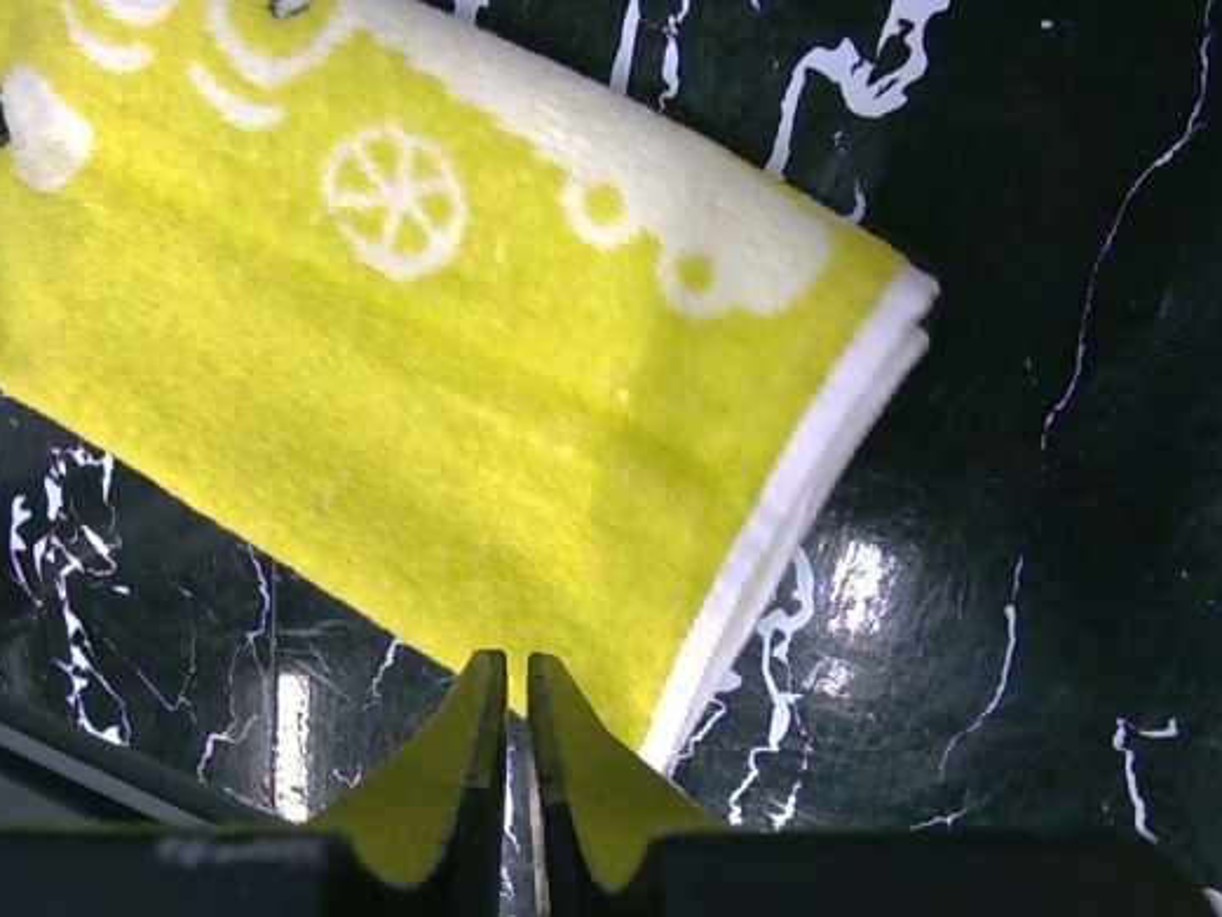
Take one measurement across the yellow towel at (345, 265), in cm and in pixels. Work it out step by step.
Actual span ≈ 12.9 cm
Edge pixels: (203, 511), (480, 33)
Span in pixels = √((480 - 203)² + (511 - 33)²) = 552 px
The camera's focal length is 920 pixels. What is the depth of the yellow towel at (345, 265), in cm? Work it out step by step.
Depth = focal length · actual span / span in pixels = 920 · 12.9 / 552 = 21.5 cm
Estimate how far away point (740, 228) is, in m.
0.17
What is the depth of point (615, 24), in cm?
17.5
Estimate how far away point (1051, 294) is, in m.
0.16
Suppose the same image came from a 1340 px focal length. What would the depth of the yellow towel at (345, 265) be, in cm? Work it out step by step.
Depth = focal length · actual span / span in pixels = 1340 · 12.9 / 552 = 31.3 cm
